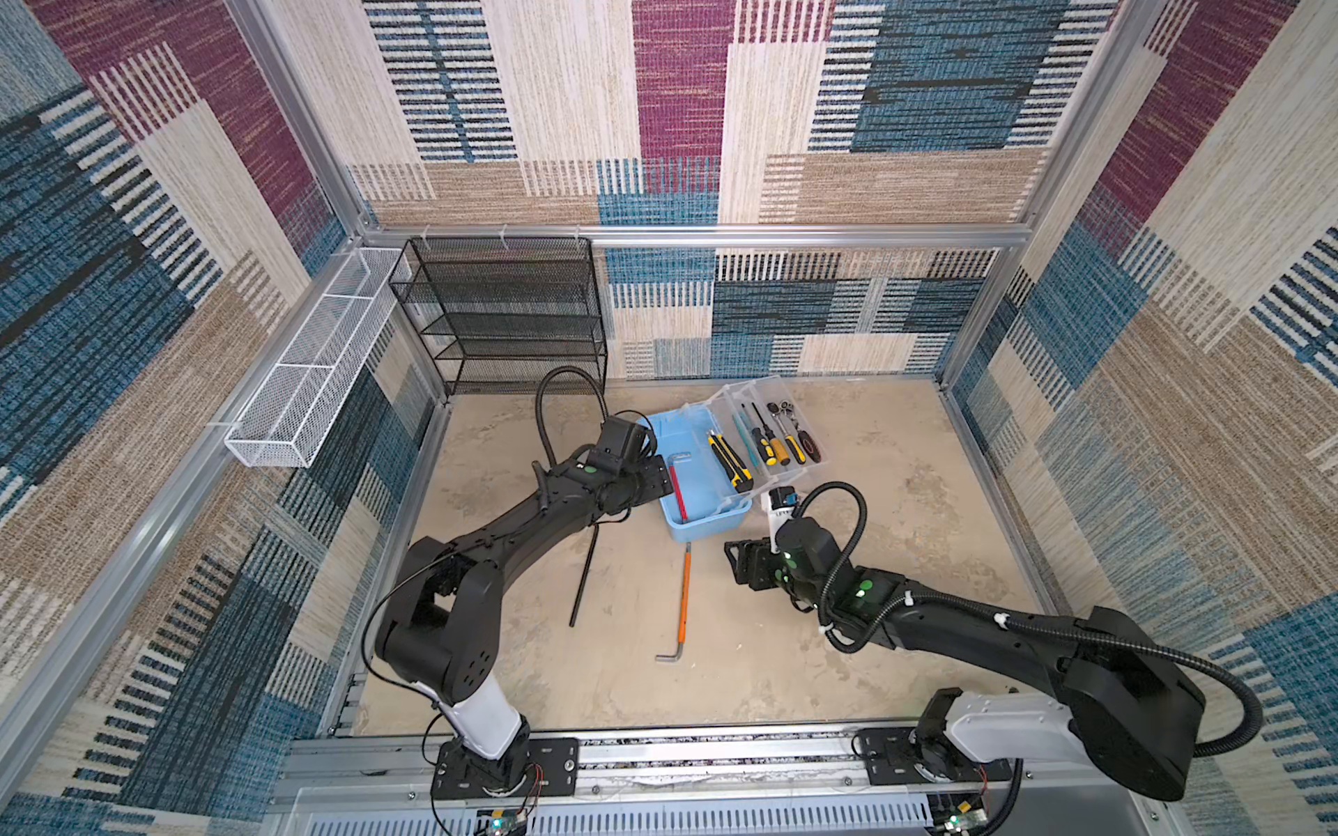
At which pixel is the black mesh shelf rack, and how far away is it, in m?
(496, 315), 1.120 m
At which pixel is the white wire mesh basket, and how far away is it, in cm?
(291, 411), 72.8 cm
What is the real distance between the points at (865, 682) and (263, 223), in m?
1.11
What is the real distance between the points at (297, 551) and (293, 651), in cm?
14.8
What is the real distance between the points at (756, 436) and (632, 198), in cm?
47.9
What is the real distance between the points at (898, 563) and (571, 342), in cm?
80.4
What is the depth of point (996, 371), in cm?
109.5
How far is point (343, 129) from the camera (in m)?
0.83
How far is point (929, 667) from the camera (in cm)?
83.8
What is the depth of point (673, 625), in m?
0.88
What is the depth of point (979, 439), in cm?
116.1
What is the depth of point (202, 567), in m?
0.64
